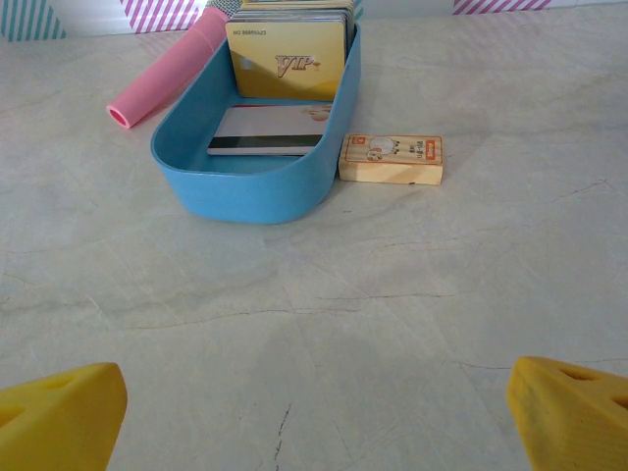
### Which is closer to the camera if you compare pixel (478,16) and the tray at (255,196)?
the tray at (255,196)

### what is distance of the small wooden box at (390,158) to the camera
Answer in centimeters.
23 cm

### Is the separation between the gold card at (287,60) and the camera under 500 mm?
yes

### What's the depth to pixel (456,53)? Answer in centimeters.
33 cm

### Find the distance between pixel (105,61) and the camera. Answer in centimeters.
40 cm

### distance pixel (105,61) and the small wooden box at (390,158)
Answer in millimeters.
340 mm

